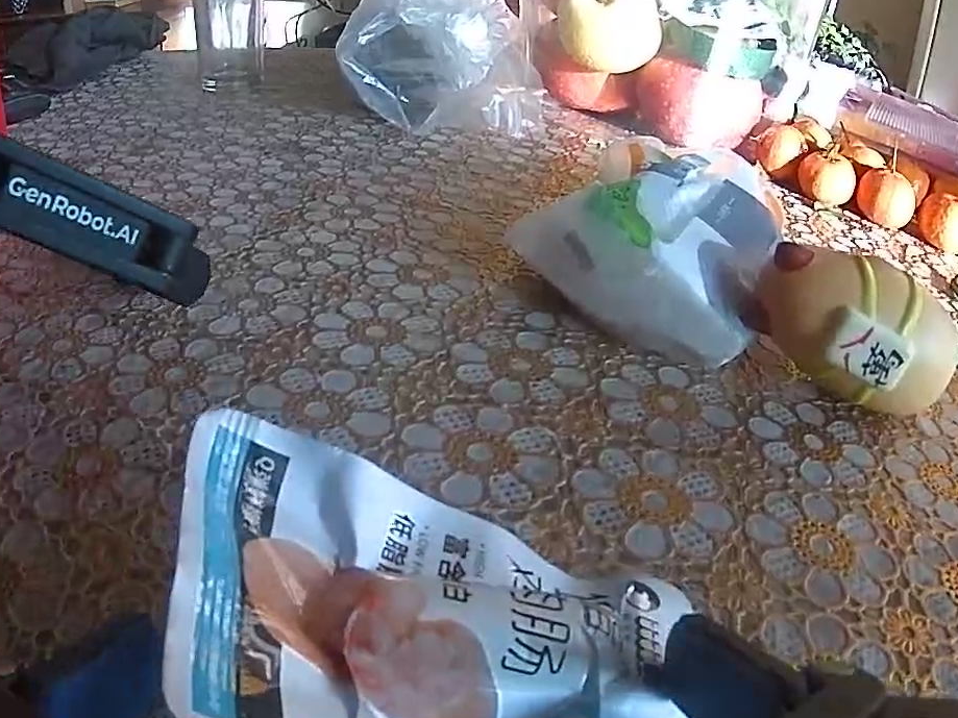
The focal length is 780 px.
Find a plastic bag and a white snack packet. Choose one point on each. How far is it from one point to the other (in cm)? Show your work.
Plastic bag: pixel (433, 52), depth ≈ 40.4 cm
White snack packet: pixel (363, 630), depth ≈ 12.7 cm
Offset across the image ≈ 25.4 cm
Depth offset = 40.4 - 12.7 = 27.7 cm
Total distance = sqrt(offset across the image^2 + depth offset^2) = sqrt(25.4^2 + 27.7^2) = 37.6 cm
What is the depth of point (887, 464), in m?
0.214
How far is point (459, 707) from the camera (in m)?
0.123
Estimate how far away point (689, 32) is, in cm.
39.1
